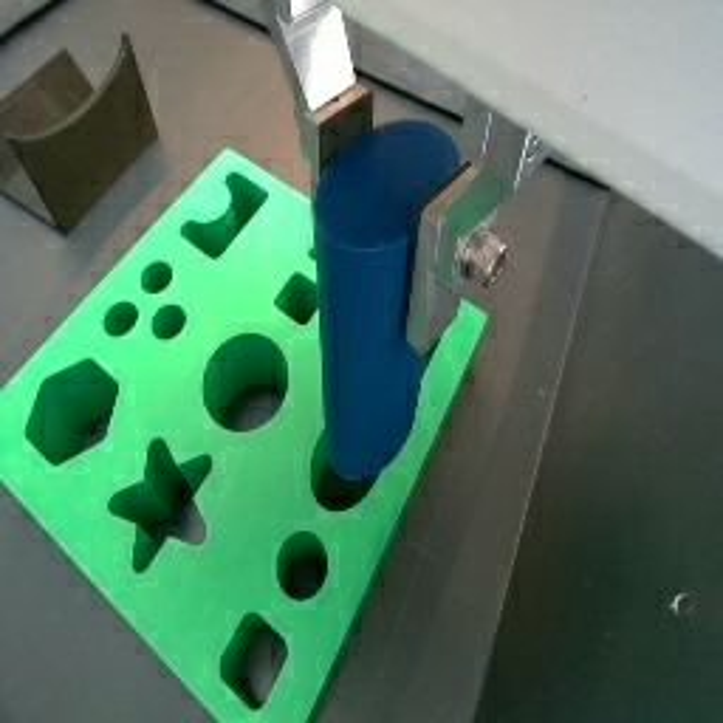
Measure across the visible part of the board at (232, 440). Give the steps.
Real span ≈ 23.1 cm
Endpoints: (58, 328), (388, 541)
Span in pixels = √((388 - 58)² + (541 - 328)²) = 393 px
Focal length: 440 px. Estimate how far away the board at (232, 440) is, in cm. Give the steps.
Depth = focal length · real span / span in pixels = 440 · 23.1 / 393 = 25.9 cm
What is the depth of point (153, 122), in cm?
42.8
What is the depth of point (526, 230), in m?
0.396
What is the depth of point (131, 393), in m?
0.265
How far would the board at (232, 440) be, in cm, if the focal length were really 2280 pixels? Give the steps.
Depth = focal length · real span / span in pixels = 2280 · 23.1 / 393 = 134.0 cm
